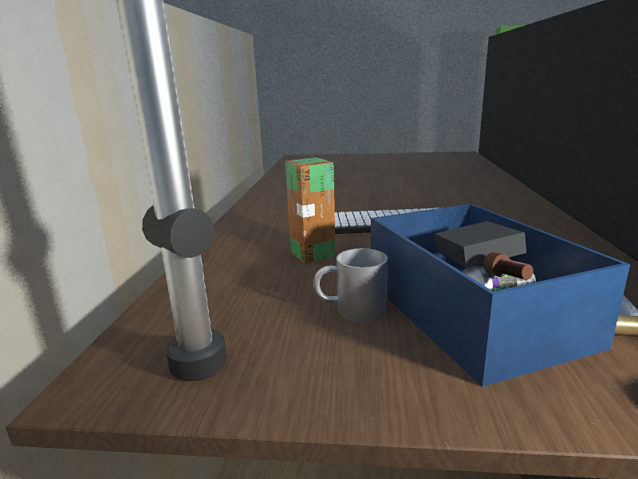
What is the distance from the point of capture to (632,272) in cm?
77.9

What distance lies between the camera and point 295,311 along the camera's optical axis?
69.1cm

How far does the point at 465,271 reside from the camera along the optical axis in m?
0.613

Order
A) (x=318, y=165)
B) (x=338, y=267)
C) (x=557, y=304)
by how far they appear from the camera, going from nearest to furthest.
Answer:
1. (x=557, y=304)
2. (x=338, y=267)
3. (x=318, y=165)

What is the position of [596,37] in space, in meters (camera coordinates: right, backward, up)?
(0.628, -0.996, 0.457)

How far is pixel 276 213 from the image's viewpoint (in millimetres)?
1199

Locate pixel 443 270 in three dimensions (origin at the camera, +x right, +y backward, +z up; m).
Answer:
(0.157, -0.551, -0.039)

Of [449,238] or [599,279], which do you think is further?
[449,238]

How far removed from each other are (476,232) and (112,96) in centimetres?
73.5

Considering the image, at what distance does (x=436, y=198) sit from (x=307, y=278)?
0.635 m

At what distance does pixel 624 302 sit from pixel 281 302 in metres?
0.509

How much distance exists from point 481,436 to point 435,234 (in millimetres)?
330

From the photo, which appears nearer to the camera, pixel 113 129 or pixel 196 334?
pixel 196 334

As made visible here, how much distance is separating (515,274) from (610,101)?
0.633 metres

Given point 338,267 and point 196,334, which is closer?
point 196,334

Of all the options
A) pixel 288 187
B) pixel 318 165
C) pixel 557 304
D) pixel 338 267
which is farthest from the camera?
pixel 288 187

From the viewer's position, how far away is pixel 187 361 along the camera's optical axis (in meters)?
0.525

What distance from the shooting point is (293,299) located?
72.8cm

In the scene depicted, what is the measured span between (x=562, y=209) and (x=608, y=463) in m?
0.884

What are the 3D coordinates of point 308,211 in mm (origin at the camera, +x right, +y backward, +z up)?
(-20, -834, 54)

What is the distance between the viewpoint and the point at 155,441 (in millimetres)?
464

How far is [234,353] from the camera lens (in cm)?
59.1

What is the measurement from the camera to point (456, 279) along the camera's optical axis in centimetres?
52.8
